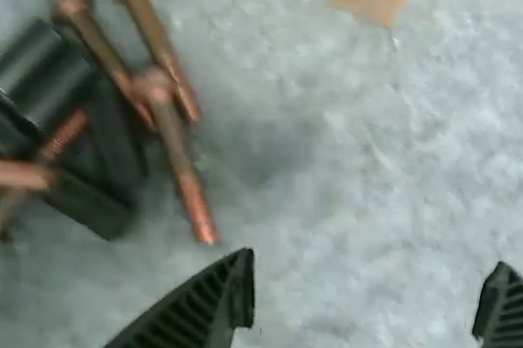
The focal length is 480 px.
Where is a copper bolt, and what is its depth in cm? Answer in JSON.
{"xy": [154, 86], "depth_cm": 20.2}
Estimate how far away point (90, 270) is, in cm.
20.1
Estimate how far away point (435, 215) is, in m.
0.212
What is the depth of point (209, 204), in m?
0.208
